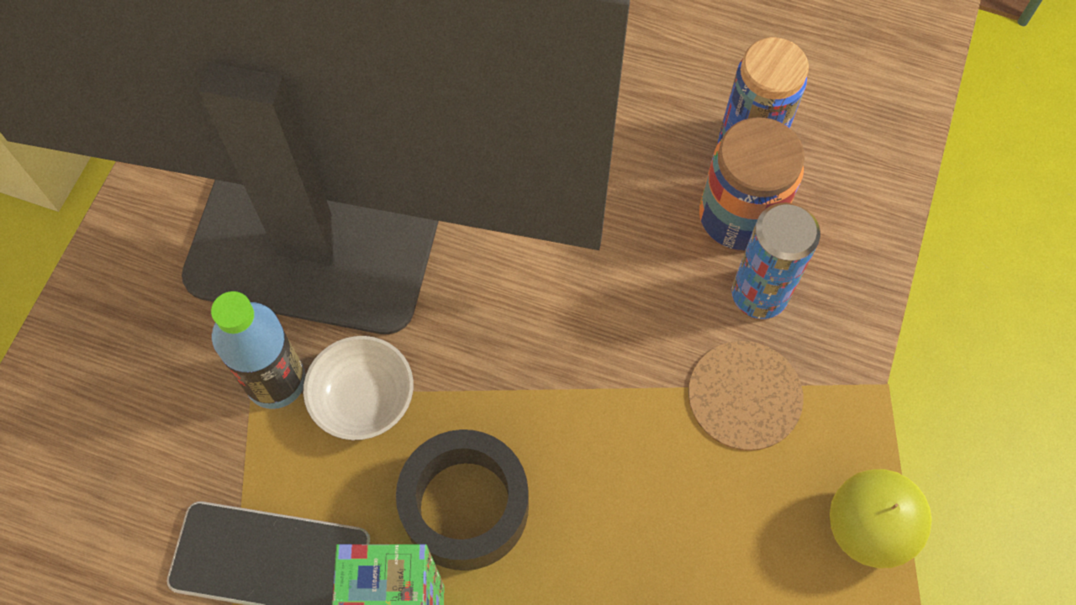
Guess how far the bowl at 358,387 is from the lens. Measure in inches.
It's about 40.0 inches away.

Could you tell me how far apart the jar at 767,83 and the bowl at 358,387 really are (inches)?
That's roughly 17.6 inches.

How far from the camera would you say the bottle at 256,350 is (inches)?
It's roughly 35.6 inches from the lens.

